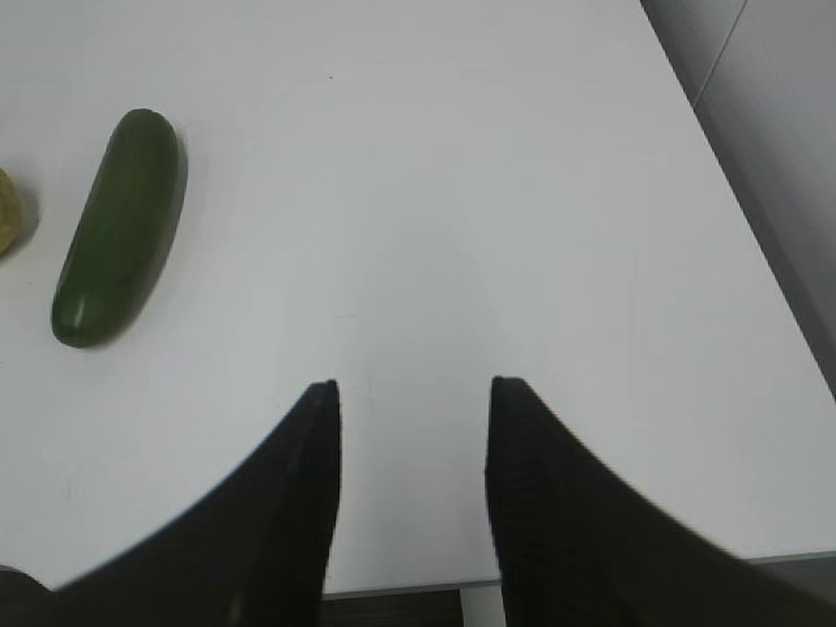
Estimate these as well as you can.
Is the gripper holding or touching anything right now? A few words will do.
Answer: Nothing, it's empty
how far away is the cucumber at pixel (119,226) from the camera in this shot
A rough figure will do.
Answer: 377 millimeters
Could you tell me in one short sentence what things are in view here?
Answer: I can see a long dark green vegetable, part of a rounded yellowish object, a white surface, a grey panel and two dark gripper fingers.
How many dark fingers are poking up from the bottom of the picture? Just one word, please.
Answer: Two
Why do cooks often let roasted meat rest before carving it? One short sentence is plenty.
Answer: Resting helps the meat keep more of its juices when it is cut.
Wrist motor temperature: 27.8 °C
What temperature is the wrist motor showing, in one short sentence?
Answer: The wrist motor is at 27.8 °C.
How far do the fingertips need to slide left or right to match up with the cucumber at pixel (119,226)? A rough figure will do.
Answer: left: 168 millimeters
